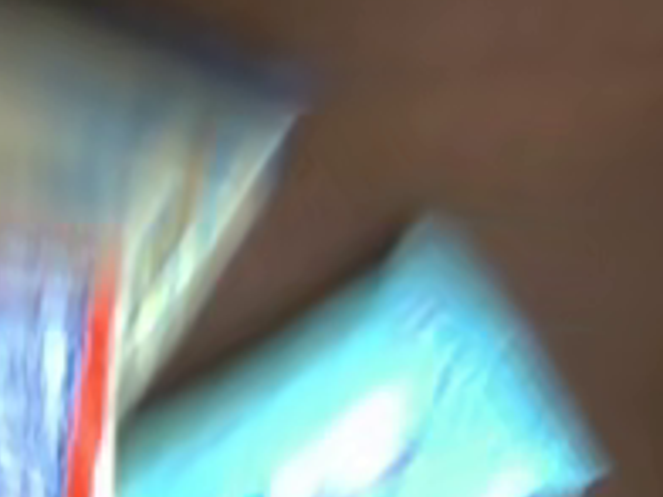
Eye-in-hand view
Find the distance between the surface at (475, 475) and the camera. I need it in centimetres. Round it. I'd say 31 cm.
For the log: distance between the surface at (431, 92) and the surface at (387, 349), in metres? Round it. It's about 0.09 m.
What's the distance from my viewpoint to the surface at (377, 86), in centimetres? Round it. Depth: 36 cm.
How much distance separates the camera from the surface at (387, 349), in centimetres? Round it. Its depth is about 32 cm.
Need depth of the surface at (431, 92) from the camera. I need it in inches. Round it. The surface at (431, 92) sits about 14 in away.
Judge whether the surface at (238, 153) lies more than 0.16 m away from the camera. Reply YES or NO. YES
